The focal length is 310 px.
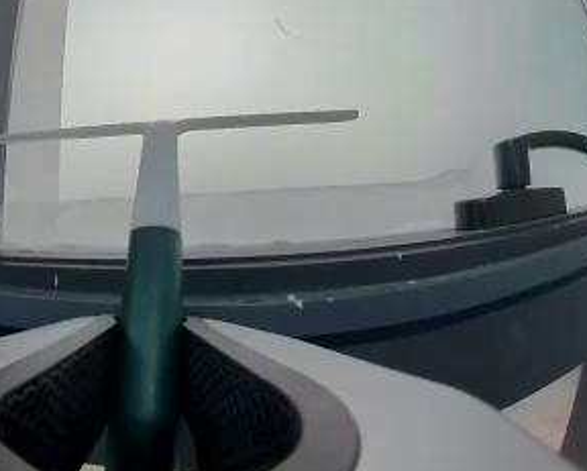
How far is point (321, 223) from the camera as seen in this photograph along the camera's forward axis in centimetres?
21.7

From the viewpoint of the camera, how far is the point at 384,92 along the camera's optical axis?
0.233 meters

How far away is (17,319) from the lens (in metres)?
0.095

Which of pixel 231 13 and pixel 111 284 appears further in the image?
pixel 231 13

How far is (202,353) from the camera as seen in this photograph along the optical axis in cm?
9.4

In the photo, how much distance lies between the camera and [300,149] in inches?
8.37

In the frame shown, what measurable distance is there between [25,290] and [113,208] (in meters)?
0.084

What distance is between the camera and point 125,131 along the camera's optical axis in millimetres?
172

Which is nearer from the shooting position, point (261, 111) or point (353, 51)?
point (261, 111)

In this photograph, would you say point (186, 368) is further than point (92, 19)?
No

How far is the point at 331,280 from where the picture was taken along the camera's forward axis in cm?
15.2

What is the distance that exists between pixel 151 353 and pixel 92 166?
0.143m

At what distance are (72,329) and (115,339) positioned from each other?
1.6 cm

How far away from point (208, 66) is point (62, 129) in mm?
116

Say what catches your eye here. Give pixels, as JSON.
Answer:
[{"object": "blade", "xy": [178, 127]}]

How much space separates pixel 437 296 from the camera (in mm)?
159

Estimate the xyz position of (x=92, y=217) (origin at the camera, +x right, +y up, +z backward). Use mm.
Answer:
(-128, 9, -171)

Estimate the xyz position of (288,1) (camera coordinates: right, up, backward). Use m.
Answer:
(0.010, 0.182, -0.211)
